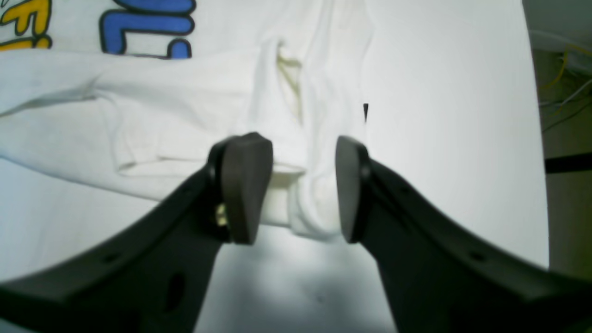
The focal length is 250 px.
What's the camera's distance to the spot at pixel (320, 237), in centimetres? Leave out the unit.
17.7
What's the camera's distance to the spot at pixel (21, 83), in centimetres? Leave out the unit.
17.3
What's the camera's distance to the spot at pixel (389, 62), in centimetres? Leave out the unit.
20.0
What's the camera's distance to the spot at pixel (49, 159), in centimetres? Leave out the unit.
17.1
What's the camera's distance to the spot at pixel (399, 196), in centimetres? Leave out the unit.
7.5
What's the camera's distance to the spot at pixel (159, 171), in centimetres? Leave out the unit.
17.1
